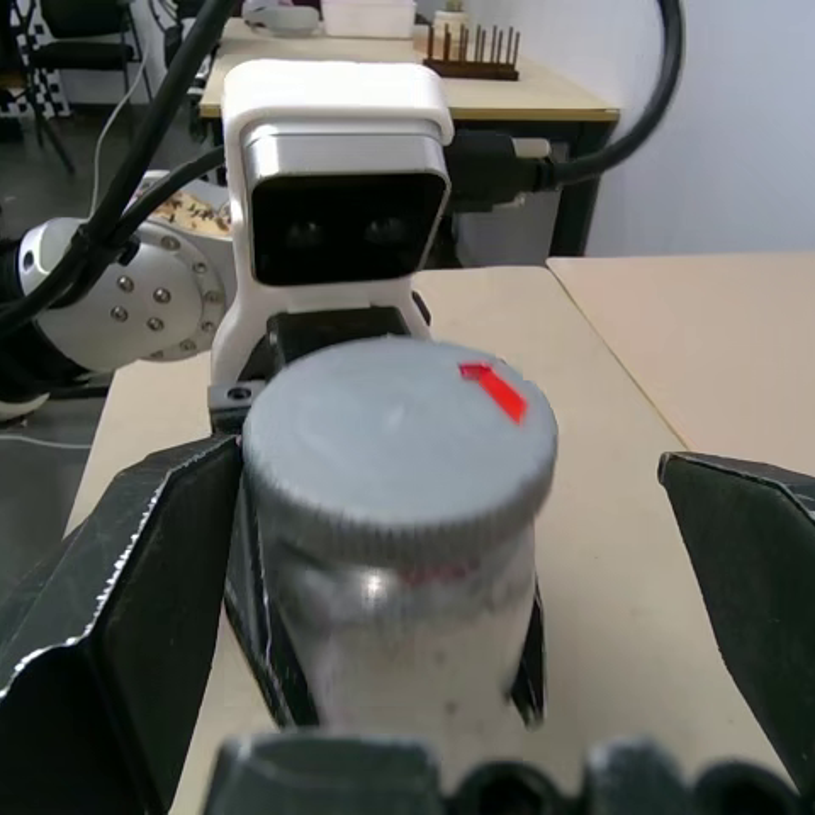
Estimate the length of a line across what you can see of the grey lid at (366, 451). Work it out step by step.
Physical size ≈ 4.3 cm
Edge pixels: (245, 451), (556, 451)
Size in pixels = 556 - 245 = 311 px
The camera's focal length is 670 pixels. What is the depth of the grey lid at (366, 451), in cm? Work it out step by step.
Depth = focal length · physical size / size in pixels = 670 · 4.3 / 311 = 9.3 cm
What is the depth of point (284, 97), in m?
0.126
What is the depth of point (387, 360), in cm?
10.8
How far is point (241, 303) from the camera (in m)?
0.160
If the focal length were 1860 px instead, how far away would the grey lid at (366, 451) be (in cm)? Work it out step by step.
Depth = focal length · physical size / size in pixels = 1860 · 4.3 / 311 = 25.7 cm
